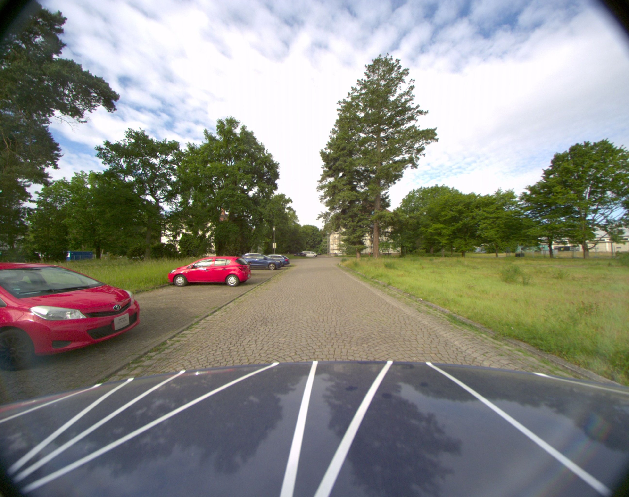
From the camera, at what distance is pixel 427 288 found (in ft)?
28.9

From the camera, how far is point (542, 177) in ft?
79.9

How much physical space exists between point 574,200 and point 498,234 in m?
10.9

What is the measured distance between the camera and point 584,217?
2361 centimetres

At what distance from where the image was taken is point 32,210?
37.5 m

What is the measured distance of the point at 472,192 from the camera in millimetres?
36890

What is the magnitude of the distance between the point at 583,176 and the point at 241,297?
29963mm

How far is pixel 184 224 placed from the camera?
2797 centimetres

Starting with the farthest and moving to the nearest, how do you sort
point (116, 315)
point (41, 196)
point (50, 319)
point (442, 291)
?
point (41, 196) → point (442, 291) → point (116, 315) → point (50, 319)

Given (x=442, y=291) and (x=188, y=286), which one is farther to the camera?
(x=188, y=286)

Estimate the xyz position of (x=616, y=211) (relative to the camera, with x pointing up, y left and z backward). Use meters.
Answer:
(3.54, -26.58, -19.54)

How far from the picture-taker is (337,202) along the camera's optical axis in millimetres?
29736

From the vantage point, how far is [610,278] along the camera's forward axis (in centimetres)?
1080

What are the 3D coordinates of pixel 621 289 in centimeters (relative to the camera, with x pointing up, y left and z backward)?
(-140, -1111, -804)

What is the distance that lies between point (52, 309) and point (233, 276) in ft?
23.6

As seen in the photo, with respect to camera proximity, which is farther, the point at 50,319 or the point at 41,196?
the point at 41,196

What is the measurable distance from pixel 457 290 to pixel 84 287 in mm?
11098

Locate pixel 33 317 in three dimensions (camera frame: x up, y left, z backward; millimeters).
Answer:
(-961, 4080, -3195)

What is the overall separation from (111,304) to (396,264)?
63.3 ft

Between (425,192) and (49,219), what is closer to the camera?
(49,219)

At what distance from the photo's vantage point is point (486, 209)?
103 feet

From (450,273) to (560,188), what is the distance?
18.1 meters

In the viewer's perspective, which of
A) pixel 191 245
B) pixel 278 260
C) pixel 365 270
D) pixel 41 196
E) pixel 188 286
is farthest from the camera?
pixel 191 245
